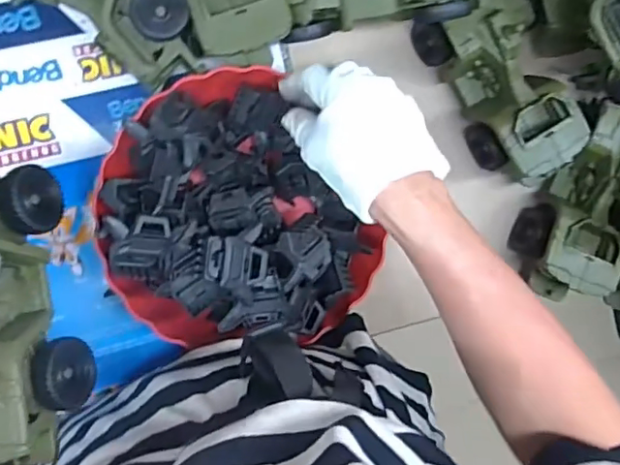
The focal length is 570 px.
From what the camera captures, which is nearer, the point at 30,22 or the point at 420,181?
the point at 420,181

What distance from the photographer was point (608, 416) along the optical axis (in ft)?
1.132

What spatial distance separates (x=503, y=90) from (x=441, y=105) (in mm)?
65

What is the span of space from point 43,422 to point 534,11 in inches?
20.03

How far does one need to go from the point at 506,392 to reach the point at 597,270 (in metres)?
0.225

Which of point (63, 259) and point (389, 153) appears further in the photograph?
point (63, 259)

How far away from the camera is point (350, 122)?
1.258ft

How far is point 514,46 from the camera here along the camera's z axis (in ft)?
1.604

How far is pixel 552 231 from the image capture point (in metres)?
0.532

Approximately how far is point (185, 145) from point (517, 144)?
0.944 feet

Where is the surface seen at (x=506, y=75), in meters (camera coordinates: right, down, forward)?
(0.170, -0.138, 0.507)

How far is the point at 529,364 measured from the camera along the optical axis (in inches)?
13.94

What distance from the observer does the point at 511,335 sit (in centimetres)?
35.3

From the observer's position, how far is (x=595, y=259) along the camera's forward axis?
1.753 ft

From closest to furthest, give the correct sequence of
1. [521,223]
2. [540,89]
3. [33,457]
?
[33,457] → [540,89] → [521,223]

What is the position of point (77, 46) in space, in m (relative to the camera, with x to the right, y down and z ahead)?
(-0.205, -0.163, 0.481)

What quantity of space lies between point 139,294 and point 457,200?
12.76 inches

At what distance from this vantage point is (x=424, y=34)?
528 mm

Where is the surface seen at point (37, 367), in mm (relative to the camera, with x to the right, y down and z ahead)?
(-167, 82, 338)

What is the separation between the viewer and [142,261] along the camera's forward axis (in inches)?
18.11

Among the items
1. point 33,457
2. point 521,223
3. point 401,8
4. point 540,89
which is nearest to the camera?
point 33,457

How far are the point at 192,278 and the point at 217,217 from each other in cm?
5.7

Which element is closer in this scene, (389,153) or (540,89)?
(389,153)
